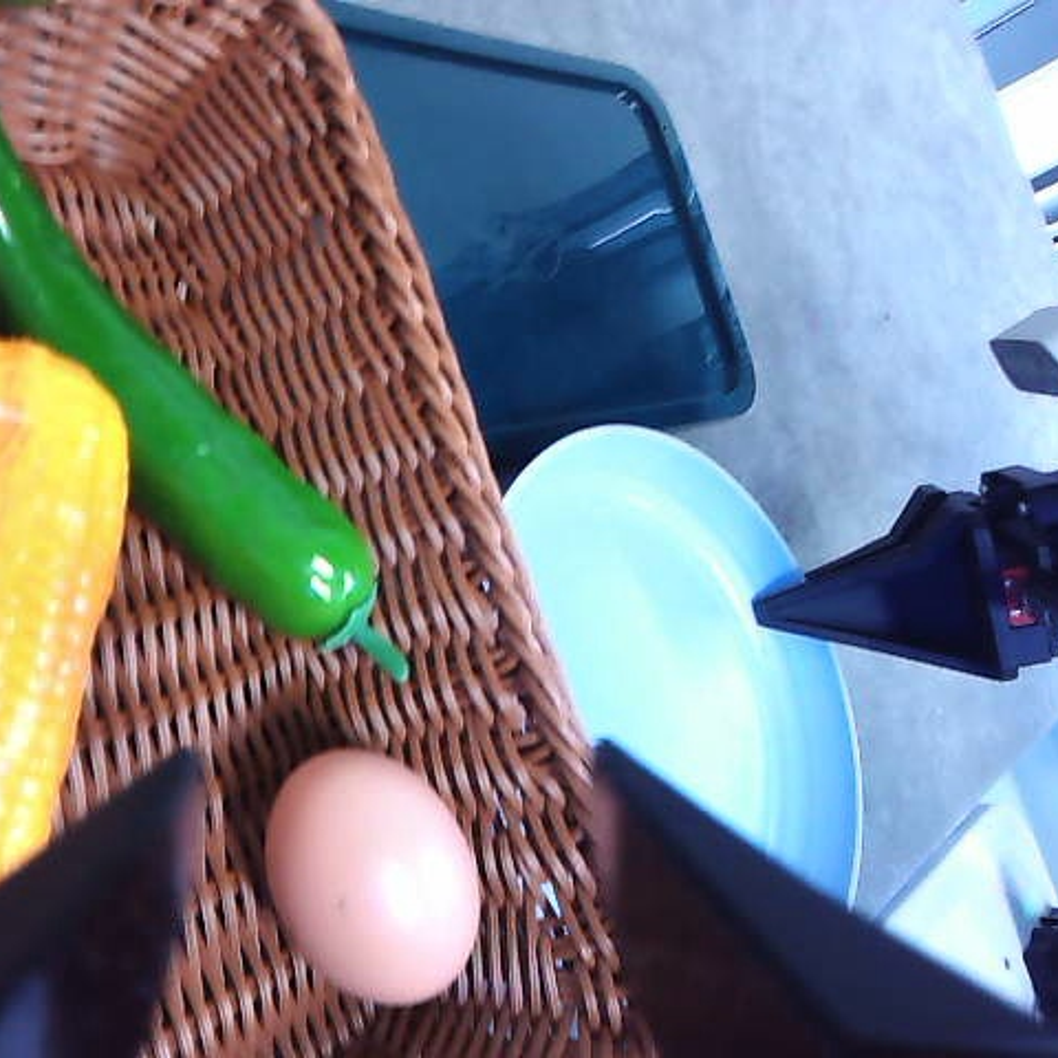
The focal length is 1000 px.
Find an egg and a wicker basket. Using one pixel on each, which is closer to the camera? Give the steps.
Egg: at (371, 878), depth ≈ 21.0 cm
Wicker basket: at (340, 331), depth ≈ 25.2 cm
Compare the depths: 21.0 < 25.2
Closer: egg
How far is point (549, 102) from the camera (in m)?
0.416
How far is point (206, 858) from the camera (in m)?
0.232
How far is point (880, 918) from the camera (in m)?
0.419
